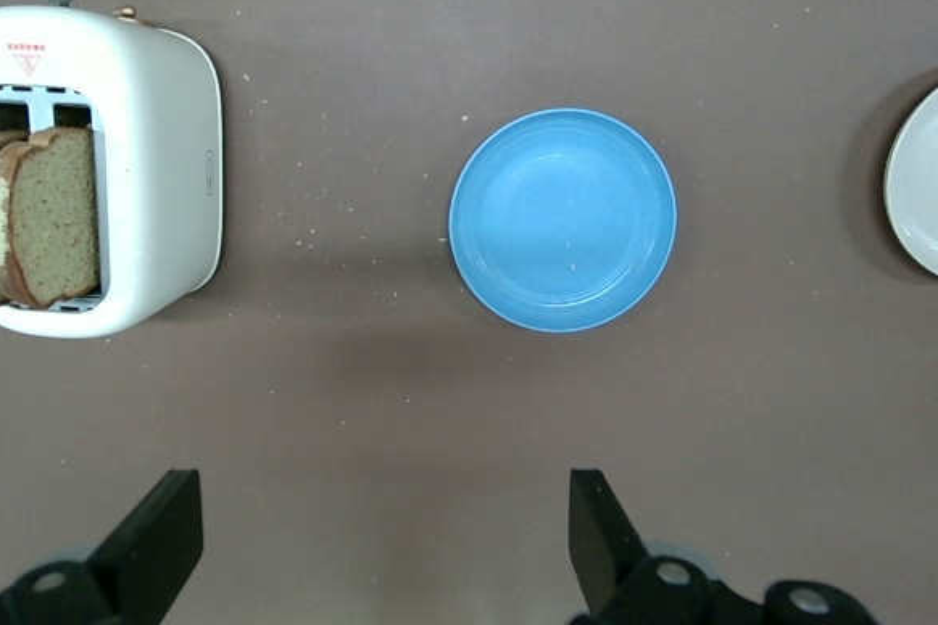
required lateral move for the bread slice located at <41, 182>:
left
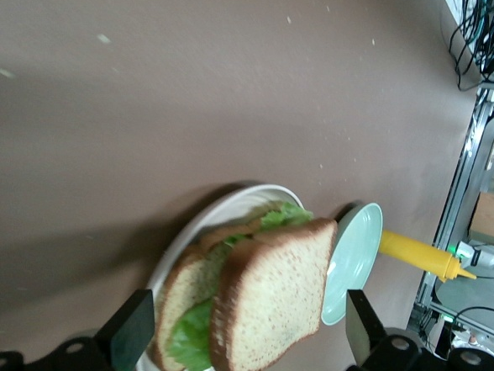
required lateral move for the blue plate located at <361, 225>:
right
